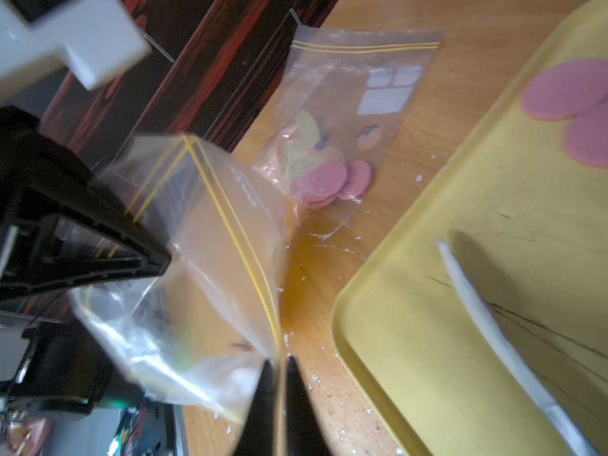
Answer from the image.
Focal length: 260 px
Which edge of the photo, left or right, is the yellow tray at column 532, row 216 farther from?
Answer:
left
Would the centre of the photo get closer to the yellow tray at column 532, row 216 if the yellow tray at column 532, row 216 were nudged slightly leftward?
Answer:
yes
